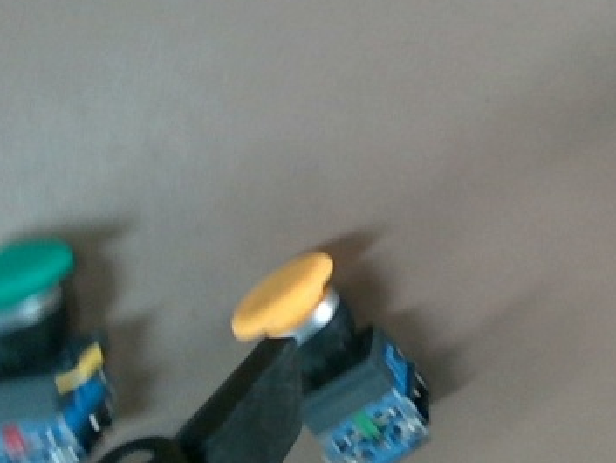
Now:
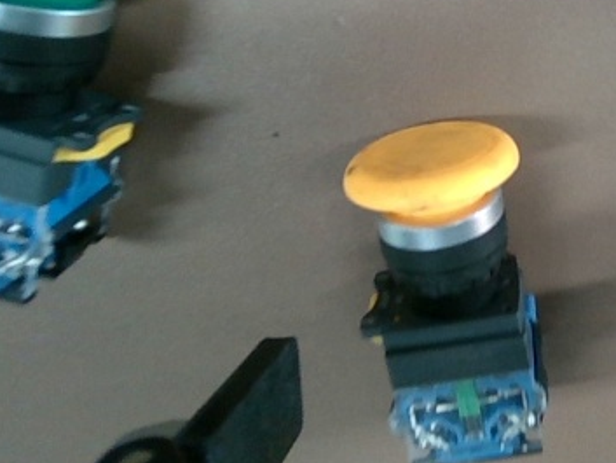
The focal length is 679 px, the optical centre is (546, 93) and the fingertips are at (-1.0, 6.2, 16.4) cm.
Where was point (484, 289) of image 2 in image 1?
[344, 353]
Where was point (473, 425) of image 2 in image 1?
[378, 439]
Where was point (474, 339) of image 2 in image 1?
[348, 386]
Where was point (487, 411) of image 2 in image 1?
[383, 427]
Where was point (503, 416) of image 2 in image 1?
[394, 426]
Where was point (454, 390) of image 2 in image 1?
[353, 422]
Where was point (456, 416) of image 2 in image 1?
[364, 439]
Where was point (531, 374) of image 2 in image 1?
[397, 393]
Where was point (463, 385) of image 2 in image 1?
[357, 416]
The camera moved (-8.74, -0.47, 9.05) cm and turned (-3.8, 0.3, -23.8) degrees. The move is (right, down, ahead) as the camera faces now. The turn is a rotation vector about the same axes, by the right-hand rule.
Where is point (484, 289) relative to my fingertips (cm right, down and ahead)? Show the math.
Same point in image 1: (344, 353)
Lens distortion: small
Corrected for the turn = (344, 353) rotated by (3.8, -0.3, 23.8) degrees = (267, 203)
Disparity in x = 267 − 484 = -217 px
Pixels from centre = 267 − 546 = -279 px
Depth = (focal length × move right − pixels from centre × move ahead) ÷ disparity = (679 × (-8.74) − (-279) × 9.05) ÷ (-217) = (-5934.46 − (-2524.95)) ÷ (-217) = -3409.51 ÷ (-217) = 15.7 cm
Right of the camera = (x − centre x) × depth ÷ focal length = (484 − 546) × 15.7 ÷ 679 = -1.4 cm
Down from the camera = (y − centre y) × depth ÷ focal length = (289 − 93) × 15.7 ÷ 679 = 4.5 cm
Offset = (right, down, depth) − fingertips = (-1.4, 4.5, 15.7) − (-1.0, 6.2, 16.4) = (-0.4, -1.7, -0.7) cm
Between the fingers? maybe
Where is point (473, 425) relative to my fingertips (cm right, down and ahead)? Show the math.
Same point in image 1: (378, 439)
Lens distortion: small
Corrected for the turn = (378, 439) rotated by (3.8, -0.3, 23.8) degrees = (266, 292)
Disparity in x = 266 − 473 = -207 px
Pixels from centre = 266 − 546 = -280 px
Depth = (focal length × move right − pixels from centre × move ahead) ÷ disparity = (679 × (-8.74) − (-280) × 9.05) ÷ (-207) = (-5934.46 − (-2534)) ÷ (-207) = -3400.46 ÷ (-207) = 16.4 cm
Right of the camera = (x − centre x) × depth ÷ focal length = (473 − 546) × 16.4 ÷ 679 = -1.8 cm
Down from the camera = (y − centre y) × depth ÷ focal length = (425 − 93) × 16.4 ÷ 679 = 8.0 cm
Offset = (right, down, depth) − fingertips = (-1.8, 8.0, 16.4) − (-1.0, 6.2, 16.4) = (-0.8, 1.8, 0.0) cm
Between the fingers? no
